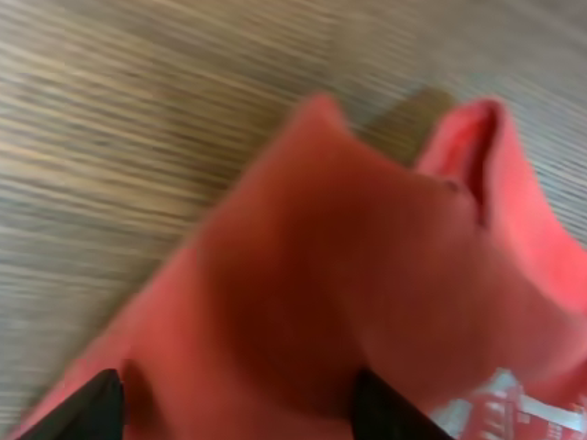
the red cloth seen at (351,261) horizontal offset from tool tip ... right by 2.7 cm
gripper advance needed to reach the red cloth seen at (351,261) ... 2.2 cm
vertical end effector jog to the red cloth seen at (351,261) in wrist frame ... up by 1.9 cm
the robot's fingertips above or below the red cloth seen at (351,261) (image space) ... below
